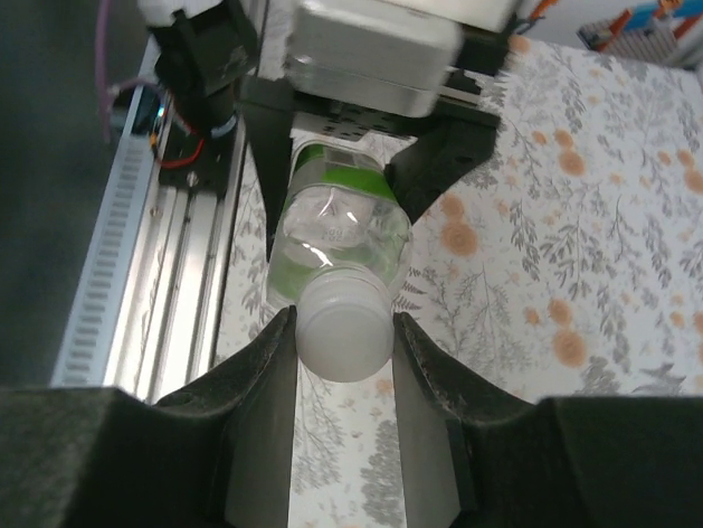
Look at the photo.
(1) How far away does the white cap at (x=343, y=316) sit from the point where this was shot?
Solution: The camera is 13.4 cm from the white cap at (x=343, y=316).
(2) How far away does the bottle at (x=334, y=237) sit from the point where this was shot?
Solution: The camera is 16.5 cm from the bottle at (x=334, y=237).
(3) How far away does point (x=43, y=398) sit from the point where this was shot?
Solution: The camera is 3.4 cm from point (x=43, y=398).
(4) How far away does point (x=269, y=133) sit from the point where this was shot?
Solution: The camera is 18.0 cm from point (x=269, y=133).
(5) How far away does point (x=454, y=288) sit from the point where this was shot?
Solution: The camera is 48.9 cm from point (x=454, y=288).
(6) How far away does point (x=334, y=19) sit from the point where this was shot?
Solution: The camera is 10.4 cm from point (x=334, y=19).
